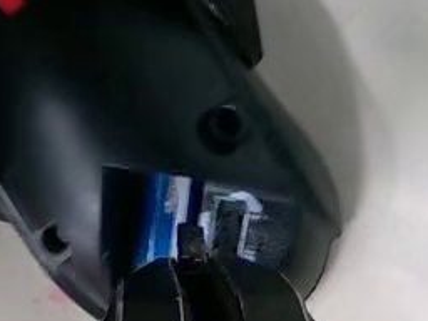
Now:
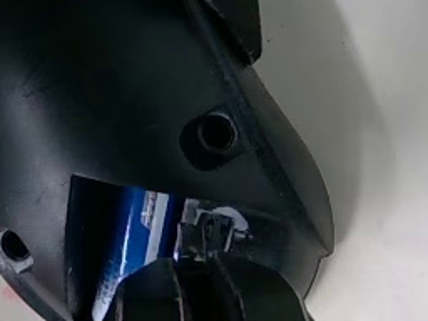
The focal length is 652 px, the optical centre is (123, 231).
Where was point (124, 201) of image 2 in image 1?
[150, 189]
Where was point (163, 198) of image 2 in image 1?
[185, 183]
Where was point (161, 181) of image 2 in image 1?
[182, 167]
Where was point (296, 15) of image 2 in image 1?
[293, 22]
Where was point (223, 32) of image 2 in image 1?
[231, 35]
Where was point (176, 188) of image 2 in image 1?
[196, 172]
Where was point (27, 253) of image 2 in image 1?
[66, 244]
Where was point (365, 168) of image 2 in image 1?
[368, 150]
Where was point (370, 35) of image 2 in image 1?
[360, 33]
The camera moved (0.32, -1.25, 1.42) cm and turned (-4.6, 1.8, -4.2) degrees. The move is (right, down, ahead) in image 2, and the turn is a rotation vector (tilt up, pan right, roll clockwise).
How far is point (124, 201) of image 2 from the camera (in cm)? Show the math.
Match in image 1: (150, 189)
Lens distortion: small
Corrected for the turn = (150, 189) rotated by (4.6, -1.8, 4.2) degrees = (135, 138)
Shift in y = 138 - 201 = -63 px
Pixels from centre = 138 - 231 = -93 px
Depth = (focal length · move down - pixels from centre · move ahead) / shift = (652 · (-1.25) - (-93) · 1.42) / (-63) = (-815 - (-132.06)) / (-63) = -682.94 / (-63) = 10.8 cm
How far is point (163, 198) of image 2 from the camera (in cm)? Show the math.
Match in image 1: (185, 183)
Lens distortion: small
Corrected for the turn = (185, 183) rotated by (4.6, -1.8, 4.2) degrees = (170, 134)
Shift in y = 134 - 198 = -64 px
Pixels from centre = 134 - 231 = -97 px
Depth = (focal length · move down - pixels from centre · move ahead) / shift = (652 · (-1.25) - (-97) · 1.42) / (-64) = (-815 - (-137.74)) / (-64) = -677.26 / (-64) = 10.6 cm
